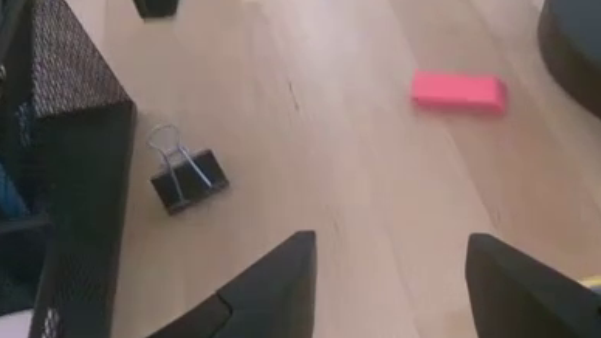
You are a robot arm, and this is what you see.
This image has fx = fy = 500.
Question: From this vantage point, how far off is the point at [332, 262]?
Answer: Approximately 22 centimetres

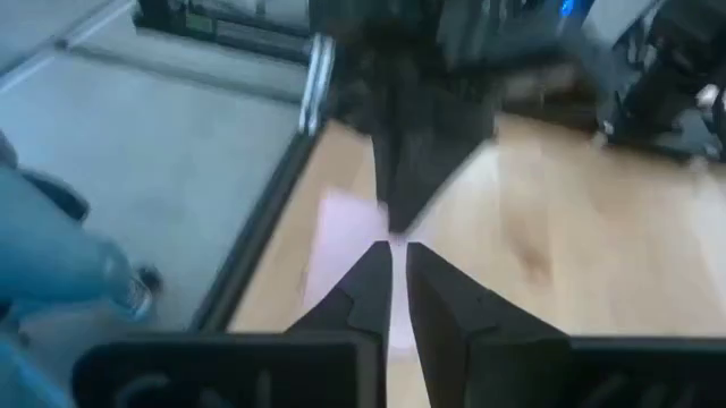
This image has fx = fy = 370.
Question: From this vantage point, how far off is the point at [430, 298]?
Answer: Approximately 8 centimetres

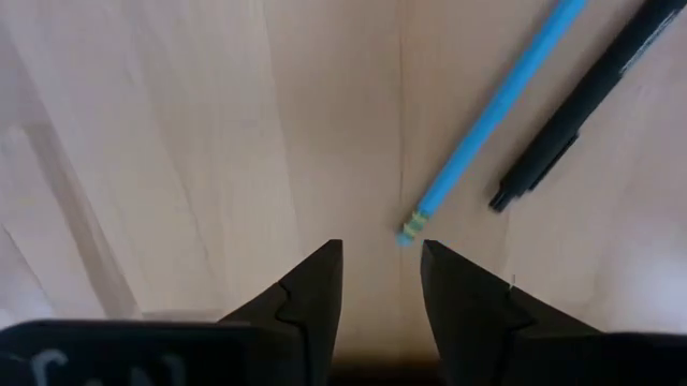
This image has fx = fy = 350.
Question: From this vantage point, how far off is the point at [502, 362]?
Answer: Approximately 6 centimetres

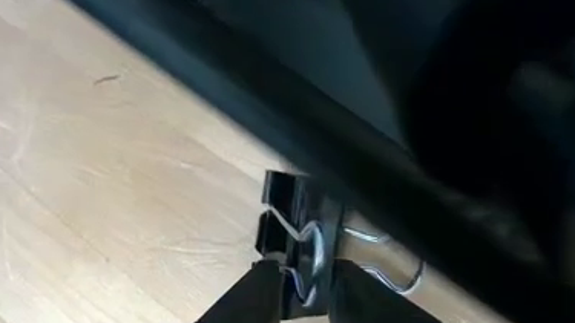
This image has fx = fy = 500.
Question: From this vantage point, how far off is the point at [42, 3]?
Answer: Approximately 17 centimetres

